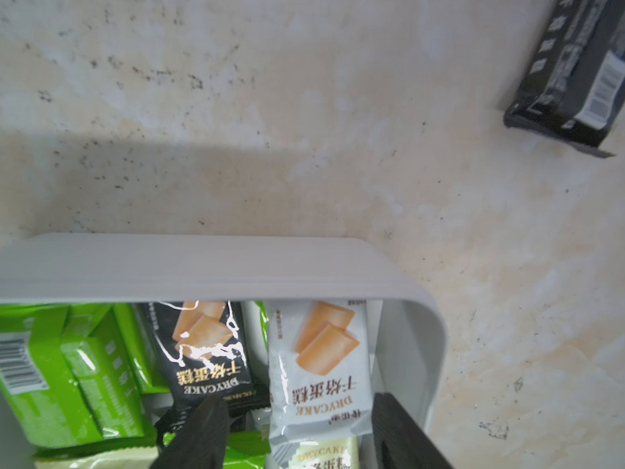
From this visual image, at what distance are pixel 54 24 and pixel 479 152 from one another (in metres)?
0.188

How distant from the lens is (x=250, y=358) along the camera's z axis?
14.1 cm

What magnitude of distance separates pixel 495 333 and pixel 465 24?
159 millimetres

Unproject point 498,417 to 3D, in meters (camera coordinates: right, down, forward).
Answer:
(0.133, 0.123, 0.190)

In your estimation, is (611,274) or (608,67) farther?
(611,274)

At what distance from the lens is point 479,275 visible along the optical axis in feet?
0.510

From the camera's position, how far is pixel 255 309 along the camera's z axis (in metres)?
0.136

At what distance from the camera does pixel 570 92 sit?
120 millimetres

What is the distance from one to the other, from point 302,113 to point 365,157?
3.5 centimetres

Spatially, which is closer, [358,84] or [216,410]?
[216,410]

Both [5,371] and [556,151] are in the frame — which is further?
[556,151]

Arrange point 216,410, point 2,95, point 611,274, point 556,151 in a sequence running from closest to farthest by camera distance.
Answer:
point 216,410
point 2,95
point 556,151
point 611,274

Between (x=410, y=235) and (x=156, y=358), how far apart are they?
143 millimetres

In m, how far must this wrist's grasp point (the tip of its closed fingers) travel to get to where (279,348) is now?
0.023

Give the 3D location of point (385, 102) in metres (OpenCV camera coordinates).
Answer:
(0.033, -0.056, 0.123)

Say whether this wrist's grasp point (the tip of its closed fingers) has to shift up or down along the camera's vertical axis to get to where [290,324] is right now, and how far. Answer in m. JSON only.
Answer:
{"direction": "up", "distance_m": 0.018}

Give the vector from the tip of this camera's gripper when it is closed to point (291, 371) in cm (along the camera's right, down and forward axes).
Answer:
(-0.6, 0.2, 2.0)

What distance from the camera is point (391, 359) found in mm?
136

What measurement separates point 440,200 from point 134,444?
18.7 centimetres

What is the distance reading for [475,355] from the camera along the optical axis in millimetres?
171

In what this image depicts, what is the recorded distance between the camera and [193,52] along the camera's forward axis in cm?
10.7

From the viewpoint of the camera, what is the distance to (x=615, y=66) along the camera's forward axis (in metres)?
0.121

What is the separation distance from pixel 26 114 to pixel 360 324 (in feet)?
0.528

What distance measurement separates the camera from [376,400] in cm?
8.9

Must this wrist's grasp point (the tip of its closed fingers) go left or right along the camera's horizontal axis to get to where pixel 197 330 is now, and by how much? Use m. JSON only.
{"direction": "left", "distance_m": 0.050}

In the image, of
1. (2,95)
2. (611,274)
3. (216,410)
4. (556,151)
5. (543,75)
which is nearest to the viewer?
(216,410)

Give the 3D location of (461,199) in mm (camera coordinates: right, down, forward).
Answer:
(77, -17, 141)
